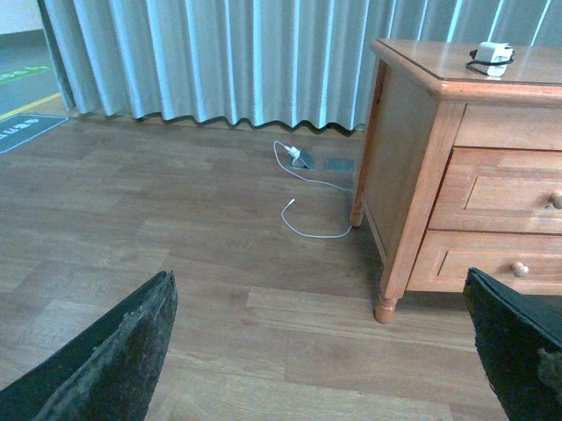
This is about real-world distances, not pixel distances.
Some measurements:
The spot at (228, 78) and the spot at (244, 334) are 1146mm apart.
The spot at (74, 97) and the spot at (407, 264) are 1664mm apart.
The spot at (373, 185) and the spot at (172, 388) are 601mm apart.
The depth at the spot at (407, 264) is 627mm.
The front-to-back separation from the spot at (373, 185) back to the spot at (52, 153) is 481mm.
For the spot at (74, 97) versus the spot at (172, 388), closer to the camera is the spot at (172, 388).
The spot at (228, 78) sits 1490mm from the camera.
The distance from the camera to the spot at (244, 334) is 711mm.
